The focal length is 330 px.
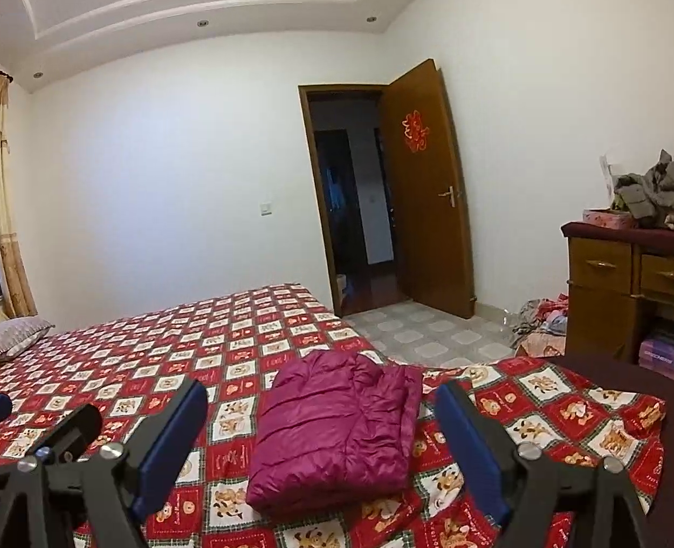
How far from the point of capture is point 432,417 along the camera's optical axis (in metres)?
0.428

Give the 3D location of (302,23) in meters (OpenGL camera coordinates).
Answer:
(-0.253, 2.104, -2.179)

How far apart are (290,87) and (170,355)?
7.490 ft

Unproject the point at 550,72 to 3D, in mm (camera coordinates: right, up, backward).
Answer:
(1072, 1018, -1166)

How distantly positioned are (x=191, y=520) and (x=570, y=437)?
0.492 m

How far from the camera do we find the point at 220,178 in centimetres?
226.9

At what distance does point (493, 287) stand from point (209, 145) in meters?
2.248

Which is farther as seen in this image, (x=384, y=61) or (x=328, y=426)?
(x=384, y=61)

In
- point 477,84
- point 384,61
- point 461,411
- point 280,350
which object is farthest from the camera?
point 384,61

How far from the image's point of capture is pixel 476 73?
5.400 ft

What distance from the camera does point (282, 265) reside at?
8.232 feet

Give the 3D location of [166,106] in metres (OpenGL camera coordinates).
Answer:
(-1.266, 1.301, -2.050)

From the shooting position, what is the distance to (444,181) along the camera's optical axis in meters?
2.194

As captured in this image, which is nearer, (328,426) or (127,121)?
(328,426)

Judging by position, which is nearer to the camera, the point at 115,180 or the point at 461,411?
the point at 461,411

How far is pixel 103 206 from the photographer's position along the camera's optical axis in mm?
1968

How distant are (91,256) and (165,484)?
2592 millimetres

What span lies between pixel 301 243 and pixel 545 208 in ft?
5.730

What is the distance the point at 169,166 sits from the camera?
2124 millimetres

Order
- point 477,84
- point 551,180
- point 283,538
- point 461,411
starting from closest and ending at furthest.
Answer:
point 461,411 < point 283,538 < point 551,180 < point 477,84

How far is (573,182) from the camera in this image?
1.279 m

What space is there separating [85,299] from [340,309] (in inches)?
82.21

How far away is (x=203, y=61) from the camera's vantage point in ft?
6.829
